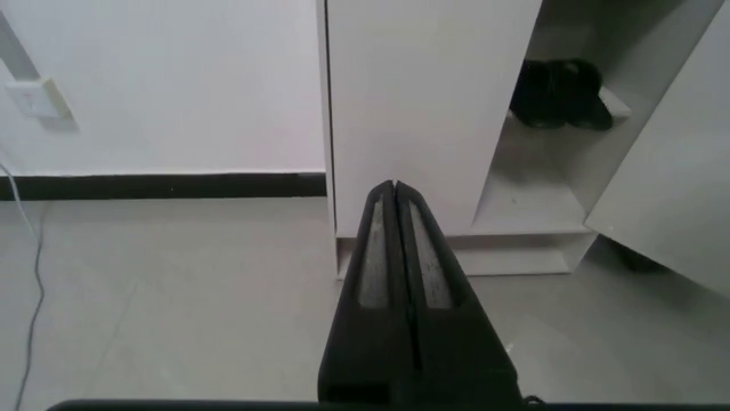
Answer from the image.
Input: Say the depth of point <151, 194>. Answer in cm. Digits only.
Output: 84.1
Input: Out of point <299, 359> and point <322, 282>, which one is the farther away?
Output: point <322, 282>
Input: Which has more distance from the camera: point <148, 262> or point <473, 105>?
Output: point <148, 262>
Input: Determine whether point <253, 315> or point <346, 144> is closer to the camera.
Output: point <346, 144>
